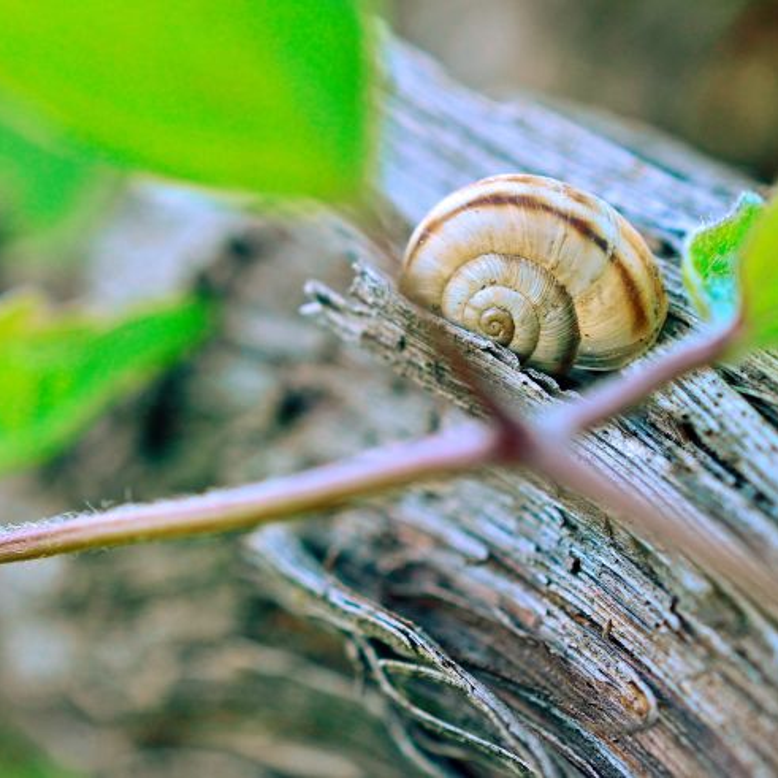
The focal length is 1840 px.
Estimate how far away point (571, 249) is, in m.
0.12
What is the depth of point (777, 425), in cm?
11.4
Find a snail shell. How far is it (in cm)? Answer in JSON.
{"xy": [537, 273], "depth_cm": 11.8}
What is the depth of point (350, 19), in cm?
9.0
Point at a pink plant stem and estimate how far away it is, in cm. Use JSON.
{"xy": [135, 525], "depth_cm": 10.5}
